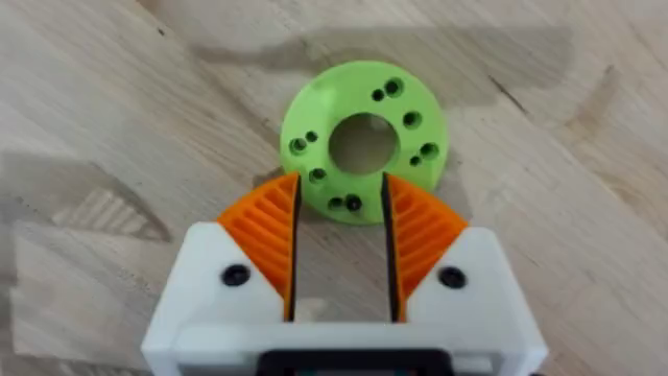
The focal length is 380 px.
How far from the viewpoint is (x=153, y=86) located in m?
0.215

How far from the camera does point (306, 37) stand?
210mm

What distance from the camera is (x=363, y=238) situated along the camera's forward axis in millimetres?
234

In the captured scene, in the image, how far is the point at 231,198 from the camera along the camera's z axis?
0.229 metres

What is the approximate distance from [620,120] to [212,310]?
23.6 centimetres

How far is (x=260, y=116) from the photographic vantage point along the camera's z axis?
0.717 feet

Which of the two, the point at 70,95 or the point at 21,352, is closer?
the point at 70,95

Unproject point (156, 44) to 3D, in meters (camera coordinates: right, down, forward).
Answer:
(-0.101, -0.077, 0.211)

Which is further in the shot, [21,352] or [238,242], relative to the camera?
[21,352]

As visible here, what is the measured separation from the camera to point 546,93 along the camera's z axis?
0.215m

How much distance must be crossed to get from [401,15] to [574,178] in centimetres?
13.9

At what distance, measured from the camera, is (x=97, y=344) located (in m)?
0.250

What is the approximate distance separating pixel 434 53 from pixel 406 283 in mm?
133

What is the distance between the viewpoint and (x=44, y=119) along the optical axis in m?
0.219

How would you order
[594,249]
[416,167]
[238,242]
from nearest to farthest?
1. [238,242]
2. [416,167]
3. [594,249]

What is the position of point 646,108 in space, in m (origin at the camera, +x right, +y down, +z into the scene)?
(0.175, -0.042, 0.217)

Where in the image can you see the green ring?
(363,141)

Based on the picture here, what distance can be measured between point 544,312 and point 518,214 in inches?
2.73
